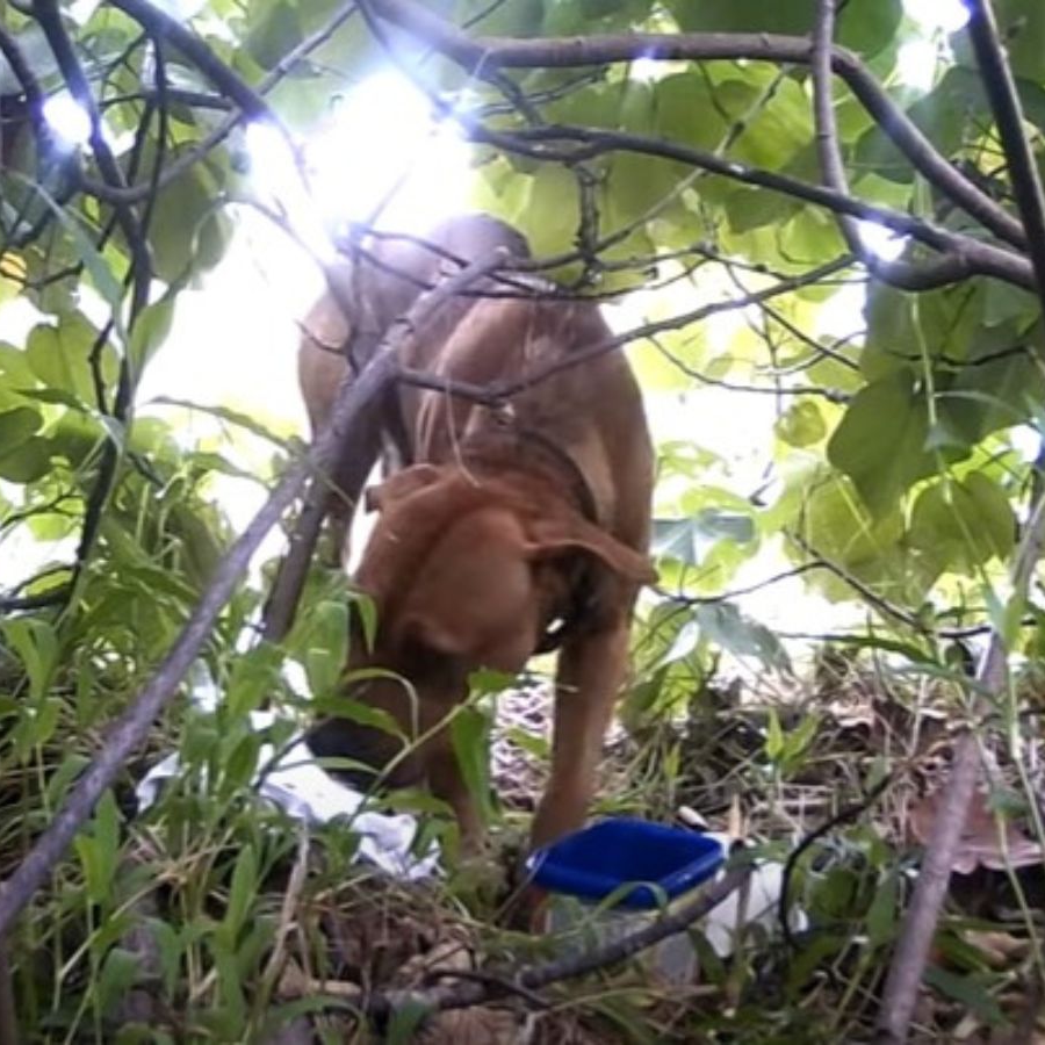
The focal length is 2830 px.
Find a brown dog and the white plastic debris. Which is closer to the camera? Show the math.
Brown dog: pixel (484, 511), depth: about 281.5 cm
White plastic debris: pixel (310, 794), depth: about 221.1 cm
Comparison: 221.1 < 281.5
Closer: white plastic debris
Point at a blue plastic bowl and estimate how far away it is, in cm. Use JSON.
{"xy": [627, 863], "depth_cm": 223.7}
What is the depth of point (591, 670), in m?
2.81
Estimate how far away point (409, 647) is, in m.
2.73
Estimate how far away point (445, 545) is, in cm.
279.5
